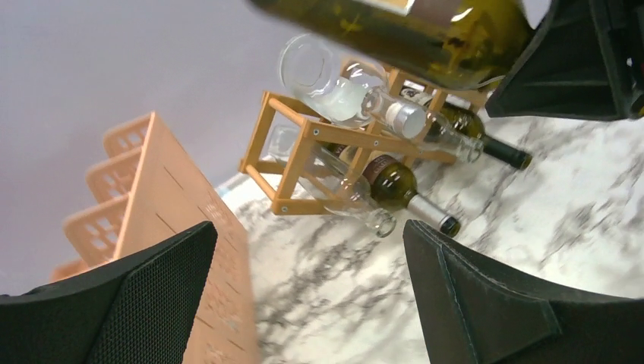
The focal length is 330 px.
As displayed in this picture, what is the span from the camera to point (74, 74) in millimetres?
502

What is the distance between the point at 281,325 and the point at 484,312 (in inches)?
17.40

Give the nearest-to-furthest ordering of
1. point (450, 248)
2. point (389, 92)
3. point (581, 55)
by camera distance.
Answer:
point (450, 248), point (581, 55), point (389, 92)

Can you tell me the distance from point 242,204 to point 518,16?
22.65 inches

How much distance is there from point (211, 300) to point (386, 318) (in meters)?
0.227

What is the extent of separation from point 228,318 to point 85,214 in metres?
0.199

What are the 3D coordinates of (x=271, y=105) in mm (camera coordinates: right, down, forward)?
(-73, -110, 448)

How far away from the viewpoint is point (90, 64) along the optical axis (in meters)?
0.506

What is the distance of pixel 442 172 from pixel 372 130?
21.0 cm

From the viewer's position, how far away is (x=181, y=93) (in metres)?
0.598

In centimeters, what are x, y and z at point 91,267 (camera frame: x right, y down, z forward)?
(-26.1, 9.1, 36.4)

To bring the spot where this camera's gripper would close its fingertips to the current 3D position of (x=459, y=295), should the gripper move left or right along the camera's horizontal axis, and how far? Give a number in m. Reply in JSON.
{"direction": "right", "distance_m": 0.046}

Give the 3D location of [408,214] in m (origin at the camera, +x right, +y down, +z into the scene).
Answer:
(0.138, 0.046, 0.540)

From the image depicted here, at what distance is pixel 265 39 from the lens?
632 mm

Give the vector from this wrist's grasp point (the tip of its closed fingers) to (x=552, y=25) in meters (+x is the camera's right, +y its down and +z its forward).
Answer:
(0.119, -0.098, 0.010)

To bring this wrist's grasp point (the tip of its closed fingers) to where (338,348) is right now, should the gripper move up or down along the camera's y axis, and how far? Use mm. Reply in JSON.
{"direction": "down", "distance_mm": 195}

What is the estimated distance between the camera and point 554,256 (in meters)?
0.431

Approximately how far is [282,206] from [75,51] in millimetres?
402

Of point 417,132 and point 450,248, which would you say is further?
point 417,132

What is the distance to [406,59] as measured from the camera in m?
0.215

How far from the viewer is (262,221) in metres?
0.627

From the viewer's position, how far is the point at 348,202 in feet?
1.465

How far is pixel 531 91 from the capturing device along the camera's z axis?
0.651ft

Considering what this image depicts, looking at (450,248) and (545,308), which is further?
(450,248)

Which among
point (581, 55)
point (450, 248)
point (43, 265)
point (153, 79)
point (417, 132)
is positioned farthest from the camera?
point (43, 265)

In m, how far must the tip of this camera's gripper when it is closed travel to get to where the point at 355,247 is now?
0.391

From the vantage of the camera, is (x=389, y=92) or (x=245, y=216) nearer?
(x=389, y=92)
